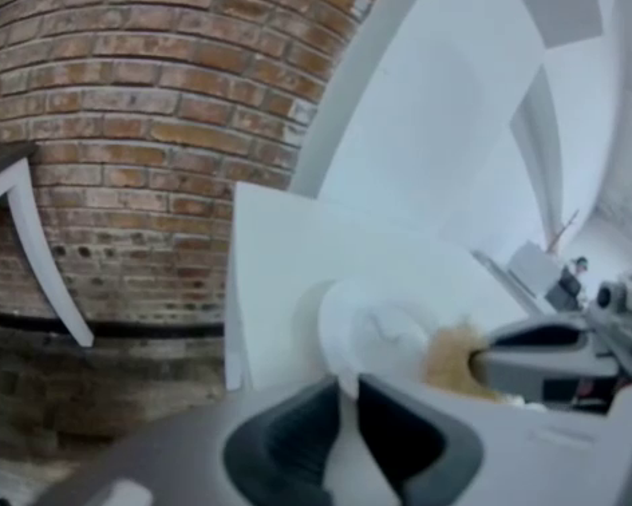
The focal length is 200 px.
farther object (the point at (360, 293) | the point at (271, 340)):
point at (360, 293)
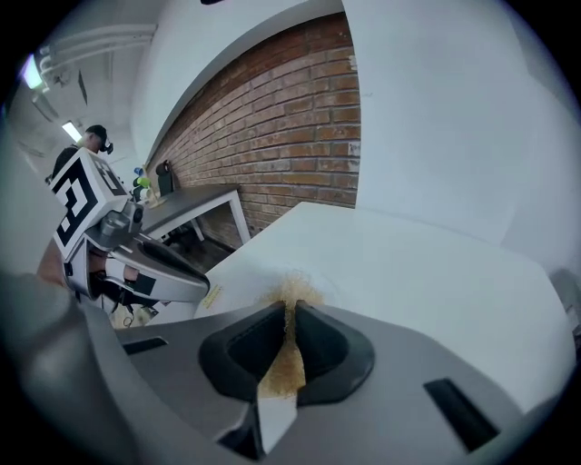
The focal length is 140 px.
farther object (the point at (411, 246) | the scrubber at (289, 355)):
point at (411, 246)
